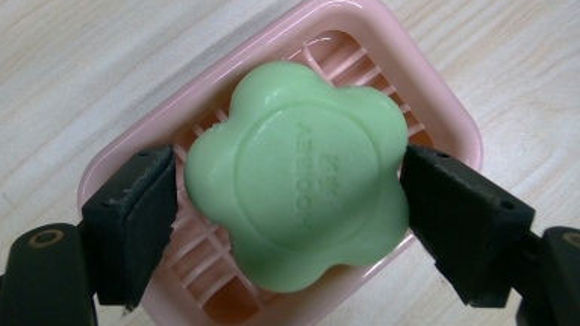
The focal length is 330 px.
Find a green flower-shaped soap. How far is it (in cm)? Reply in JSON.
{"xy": [291, 167], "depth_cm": 7.5}
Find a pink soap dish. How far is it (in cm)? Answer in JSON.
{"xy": [339, 34], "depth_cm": 12.6}
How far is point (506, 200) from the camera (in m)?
0.066
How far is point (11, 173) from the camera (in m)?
0.131
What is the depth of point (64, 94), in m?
0.134
